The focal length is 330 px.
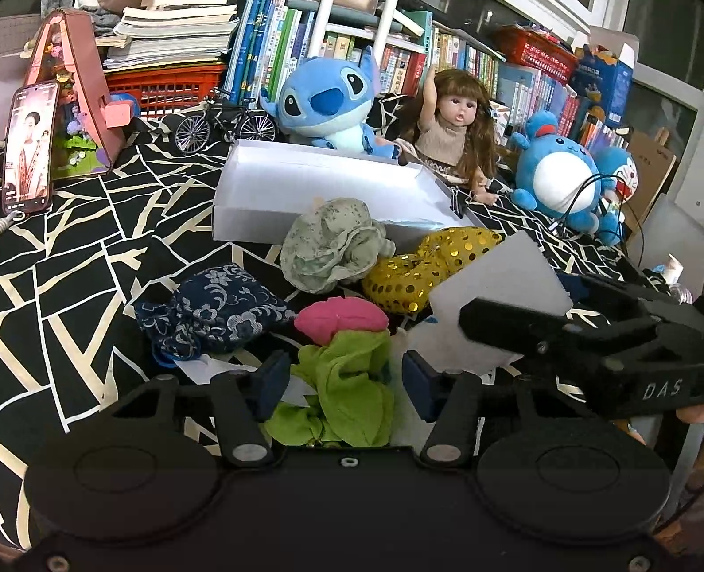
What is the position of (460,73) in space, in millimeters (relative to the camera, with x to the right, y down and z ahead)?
(193, -374, 475)

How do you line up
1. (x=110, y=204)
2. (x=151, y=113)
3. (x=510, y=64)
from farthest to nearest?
(x=510, y=64), (x=151, y=113), (x=110, y=204)

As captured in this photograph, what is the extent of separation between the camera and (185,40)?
0.357 m

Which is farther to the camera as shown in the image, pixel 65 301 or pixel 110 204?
pixel 110 204

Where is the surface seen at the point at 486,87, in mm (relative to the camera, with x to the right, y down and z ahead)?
(320, -469, 634)

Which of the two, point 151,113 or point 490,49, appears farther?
point 490,49

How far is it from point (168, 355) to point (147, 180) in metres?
0.293

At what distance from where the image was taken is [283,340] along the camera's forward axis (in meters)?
0.216

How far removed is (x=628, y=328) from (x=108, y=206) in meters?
0.427

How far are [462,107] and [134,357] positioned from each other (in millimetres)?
579

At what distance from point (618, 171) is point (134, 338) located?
0.935 m

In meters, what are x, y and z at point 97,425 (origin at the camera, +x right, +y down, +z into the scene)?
(-0.061, 0.034, 0.056)

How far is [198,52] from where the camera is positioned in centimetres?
36.9

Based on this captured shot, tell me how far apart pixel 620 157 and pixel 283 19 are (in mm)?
804

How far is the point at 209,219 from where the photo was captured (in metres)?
0.308

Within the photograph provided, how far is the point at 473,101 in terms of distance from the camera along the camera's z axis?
0.487 m

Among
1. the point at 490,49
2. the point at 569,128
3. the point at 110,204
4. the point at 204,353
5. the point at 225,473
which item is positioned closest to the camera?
the point at 225,473

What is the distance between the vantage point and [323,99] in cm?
41.0

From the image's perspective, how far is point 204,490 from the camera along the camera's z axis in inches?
1.80

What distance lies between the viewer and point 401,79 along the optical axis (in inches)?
22.10

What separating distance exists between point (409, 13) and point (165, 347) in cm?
73.0

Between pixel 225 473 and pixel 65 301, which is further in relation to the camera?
pixel 65 301

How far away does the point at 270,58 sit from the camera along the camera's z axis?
0.452 metres
